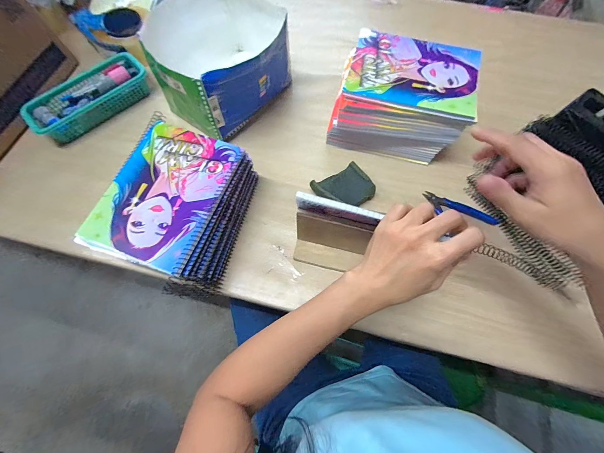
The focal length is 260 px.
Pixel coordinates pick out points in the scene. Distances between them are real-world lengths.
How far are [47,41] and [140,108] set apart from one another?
0.210 m

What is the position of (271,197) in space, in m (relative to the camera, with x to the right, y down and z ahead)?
(-0.055, -0.053, 0.464)

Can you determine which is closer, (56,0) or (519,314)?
(519,314)

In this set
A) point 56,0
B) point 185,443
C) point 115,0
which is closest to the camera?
point 185,443

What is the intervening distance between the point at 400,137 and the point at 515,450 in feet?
1.331

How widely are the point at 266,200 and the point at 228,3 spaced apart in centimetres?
40.1

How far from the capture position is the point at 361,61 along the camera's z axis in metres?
0.419

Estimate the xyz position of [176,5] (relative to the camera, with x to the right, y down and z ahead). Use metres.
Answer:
(-0.238, -0.422, 0.491)

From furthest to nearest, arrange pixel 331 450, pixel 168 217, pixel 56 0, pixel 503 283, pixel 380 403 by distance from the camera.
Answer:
pixel 56 0
pixel 503 283
pixel 380 403
pixel 168 217
pixel 331 450

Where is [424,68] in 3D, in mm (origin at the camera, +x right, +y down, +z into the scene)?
(197, -255, 415)

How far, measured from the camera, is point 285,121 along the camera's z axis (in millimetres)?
544

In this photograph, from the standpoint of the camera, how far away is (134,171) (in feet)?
1.182

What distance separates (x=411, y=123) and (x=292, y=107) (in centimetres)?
26.0

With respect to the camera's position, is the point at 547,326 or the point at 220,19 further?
the point at 220,19

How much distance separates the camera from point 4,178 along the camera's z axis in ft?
1.558

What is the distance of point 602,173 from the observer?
409 millimetres

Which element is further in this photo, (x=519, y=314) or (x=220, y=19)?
(x=220, y=19)

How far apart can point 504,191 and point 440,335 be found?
250 mm

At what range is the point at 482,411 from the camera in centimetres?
100.8

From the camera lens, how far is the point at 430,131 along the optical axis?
0.418 meters

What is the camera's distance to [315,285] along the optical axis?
406mm

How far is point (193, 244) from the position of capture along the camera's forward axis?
321 mm

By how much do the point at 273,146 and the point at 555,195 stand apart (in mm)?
427
